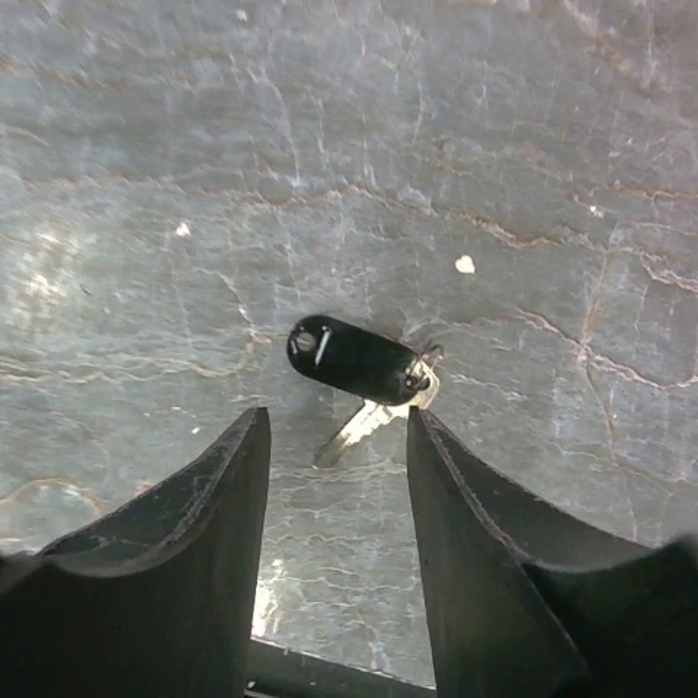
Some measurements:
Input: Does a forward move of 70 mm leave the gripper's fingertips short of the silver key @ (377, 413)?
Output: no
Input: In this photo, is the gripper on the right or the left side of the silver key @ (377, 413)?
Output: left
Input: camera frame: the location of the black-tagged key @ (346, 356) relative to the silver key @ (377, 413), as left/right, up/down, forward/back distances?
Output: left by 11 mm; up by 20 mm; back by 6 mm
